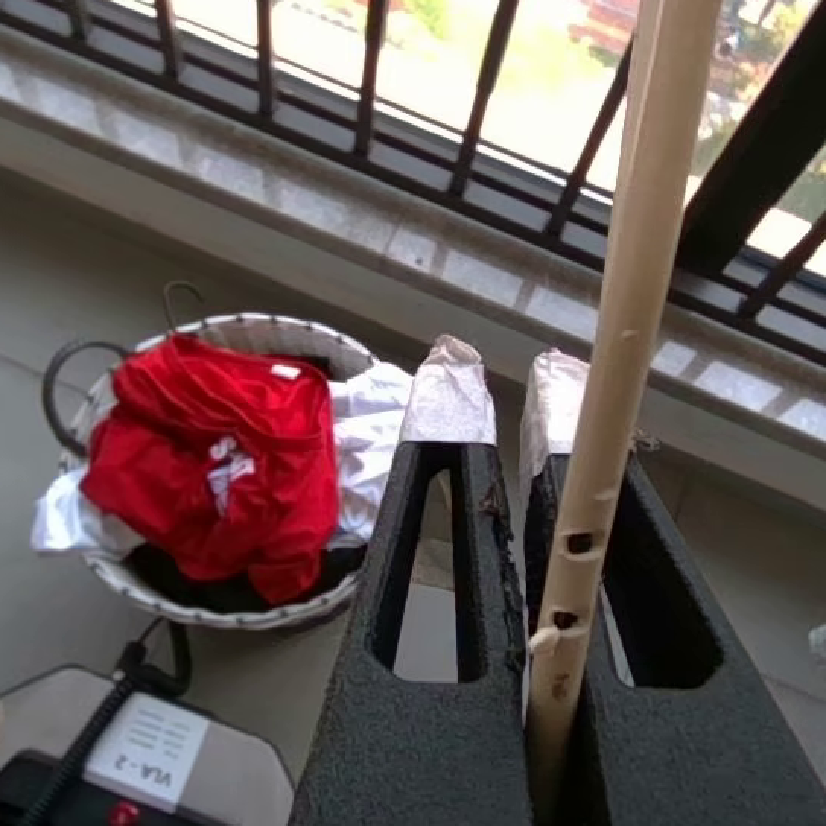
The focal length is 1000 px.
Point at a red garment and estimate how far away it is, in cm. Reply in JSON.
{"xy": [212, 451], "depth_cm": 100.7}
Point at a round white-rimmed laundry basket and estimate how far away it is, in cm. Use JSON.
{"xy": [259, 333], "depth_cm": 113.9}
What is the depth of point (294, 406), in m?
1.044
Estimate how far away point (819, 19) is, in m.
0.832
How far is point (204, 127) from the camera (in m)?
1.270
